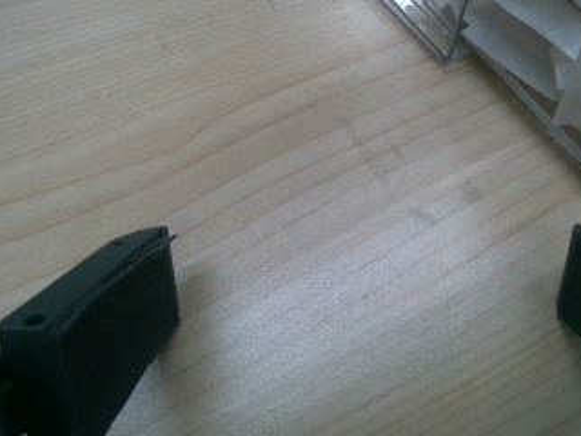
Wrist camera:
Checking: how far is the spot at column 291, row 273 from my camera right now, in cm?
approximately 11.7 cm
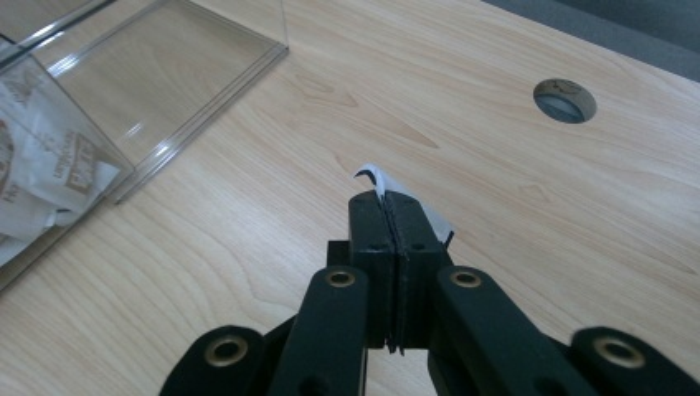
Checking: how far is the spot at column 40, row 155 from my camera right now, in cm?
approximately 20.3 cm
